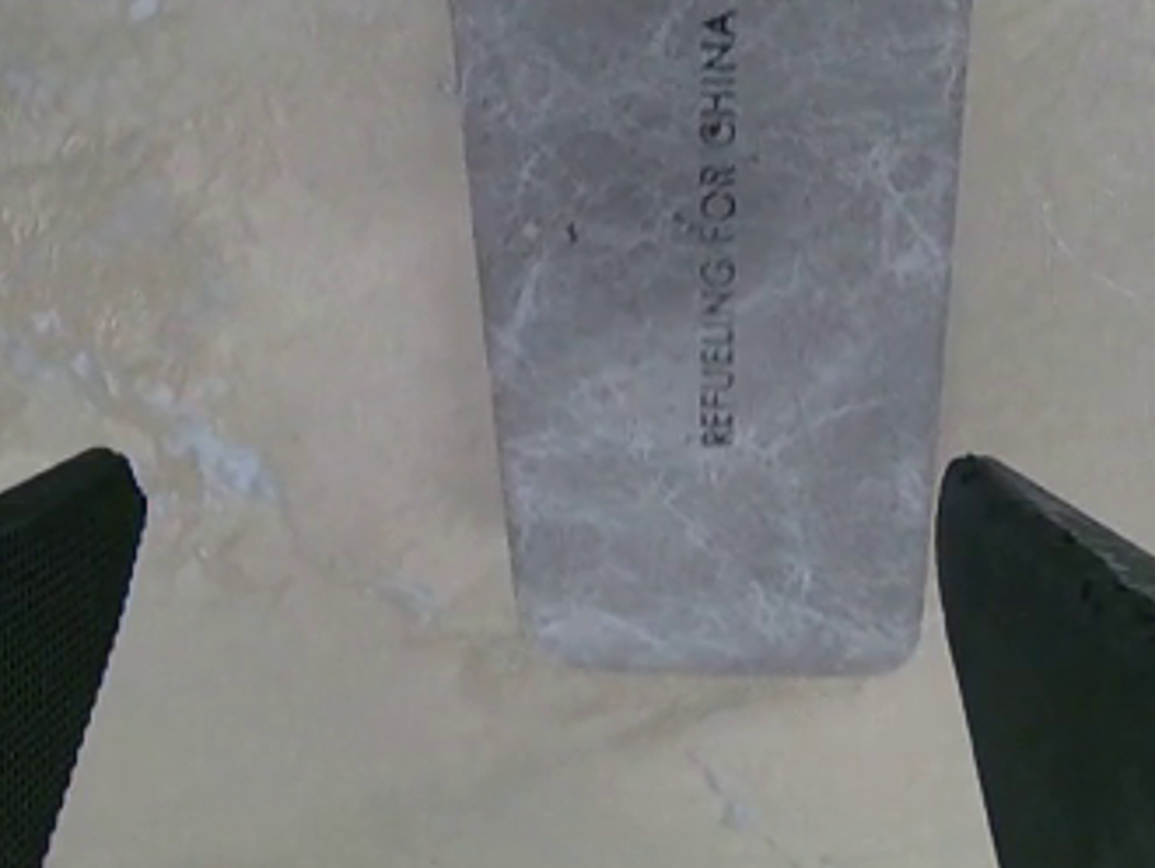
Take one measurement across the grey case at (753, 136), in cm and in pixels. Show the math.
True span ≈ 6.4 cm
Opposite edges: (467, 136), (957, 136)
Apparent span = 957 − 467 = 490 px
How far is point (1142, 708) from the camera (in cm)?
9.6
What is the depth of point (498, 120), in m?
0.181
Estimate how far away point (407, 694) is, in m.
0.281
